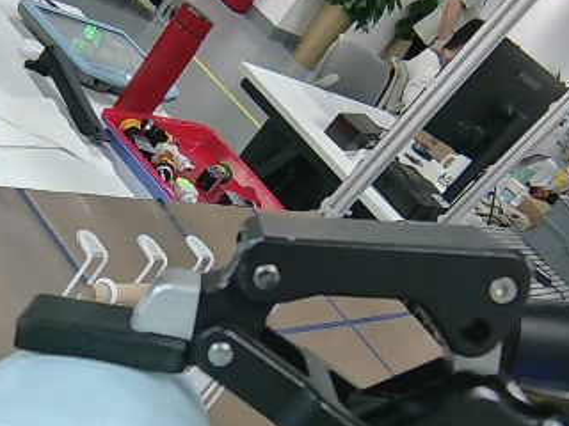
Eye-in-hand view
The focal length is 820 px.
From where this photo was taken, how far away is the surface at <482, 196>?
(A) 2 feet (B) 13 feet (C) 3 feet (D) 6 feet
Answer:
(D)
Looking at this photo, what's the depth of the surface at <194, 45>?
(A) 5 feet (B) 7 feet
Answer:
(A)
Depth estimate for the surface at <104, 160>, please.
(A) 15 feet (B) 10 feet (C) 4 feet (D) 6 feet
Answer:
(C)
What depth would a depth sensor at the camera report for the surface at <16, 77>?
(A) 8 feet (B) 15 feet (C) 4 feet
Answer:
(C)
Need the farther of the surface at <189, 378> and the surface at <155, 398> from the camera.
(A) the surface at <155, 398> (B) the surface at <189, 378>
Answer:
(B)
